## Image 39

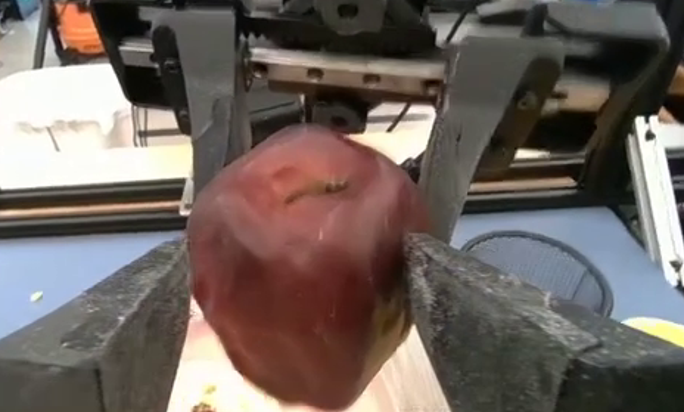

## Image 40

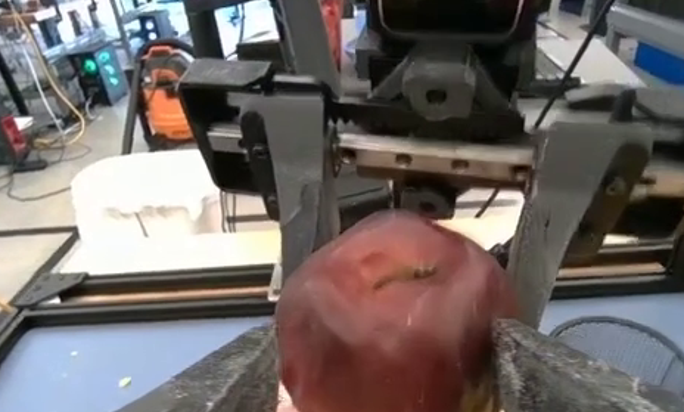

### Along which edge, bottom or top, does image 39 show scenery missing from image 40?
bottom

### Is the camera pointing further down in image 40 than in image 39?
no

